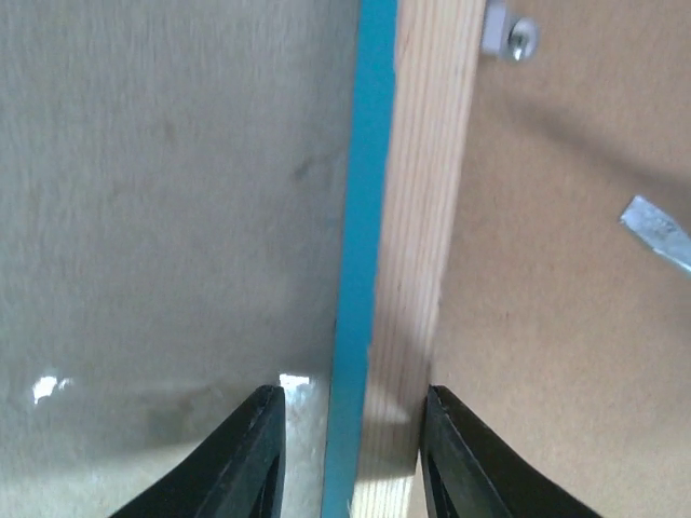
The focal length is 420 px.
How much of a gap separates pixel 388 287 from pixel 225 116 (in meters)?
0.043

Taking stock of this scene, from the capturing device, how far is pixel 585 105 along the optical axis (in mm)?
92

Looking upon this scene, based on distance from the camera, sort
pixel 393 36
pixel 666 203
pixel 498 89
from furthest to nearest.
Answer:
pixel 666 203 > pixel 498 89 > pixel 393 36

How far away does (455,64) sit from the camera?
6.8 centimetres

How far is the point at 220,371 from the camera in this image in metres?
0.091

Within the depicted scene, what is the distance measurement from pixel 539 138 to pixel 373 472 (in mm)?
79

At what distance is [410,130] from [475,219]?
0.032 metres

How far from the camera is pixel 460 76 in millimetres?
69

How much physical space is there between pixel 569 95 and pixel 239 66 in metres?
0.069

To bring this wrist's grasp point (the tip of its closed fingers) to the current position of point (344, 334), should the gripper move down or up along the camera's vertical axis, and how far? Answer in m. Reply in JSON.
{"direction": "up", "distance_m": 0.018}

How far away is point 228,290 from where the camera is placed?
86mm

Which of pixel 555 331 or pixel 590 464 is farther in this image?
pixel 590 464

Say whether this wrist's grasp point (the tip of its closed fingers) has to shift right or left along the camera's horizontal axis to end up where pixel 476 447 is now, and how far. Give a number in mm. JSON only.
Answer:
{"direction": "right", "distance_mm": 18}

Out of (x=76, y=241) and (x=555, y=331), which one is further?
(x=555, y=331)

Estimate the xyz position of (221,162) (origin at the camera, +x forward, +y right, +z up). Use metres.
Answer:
(0.079, -0.023, 0.018)

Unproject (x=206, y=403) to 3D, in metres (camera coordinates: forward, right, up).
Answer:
(0.092, -0.031, -0.031)

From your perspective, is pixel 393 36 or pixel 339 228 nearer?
pixel 393 36

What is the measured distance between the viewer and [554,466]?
0.123 meters

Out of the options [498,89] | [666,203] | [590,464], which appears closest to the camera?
[498,89]

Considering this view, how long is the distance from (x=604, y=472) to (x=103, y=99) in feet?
0.544

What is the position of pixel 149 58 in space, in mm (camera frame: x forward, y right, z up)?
(71, -33, 34)

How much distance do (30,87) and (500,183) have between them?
0.089 meters

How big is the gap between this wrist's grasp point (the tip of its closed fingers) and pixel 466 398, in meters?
0.031

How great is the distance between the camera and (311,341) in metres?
0.096

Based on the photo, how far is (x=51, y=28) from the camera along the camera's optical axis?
0.215 feet

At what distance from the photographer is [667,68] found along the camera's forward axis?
0.313 ft

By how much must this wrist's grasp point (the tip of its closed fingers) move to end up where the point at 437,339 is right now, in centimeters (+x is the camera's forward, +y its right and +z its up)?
(0.3, 2.0, 1.5)
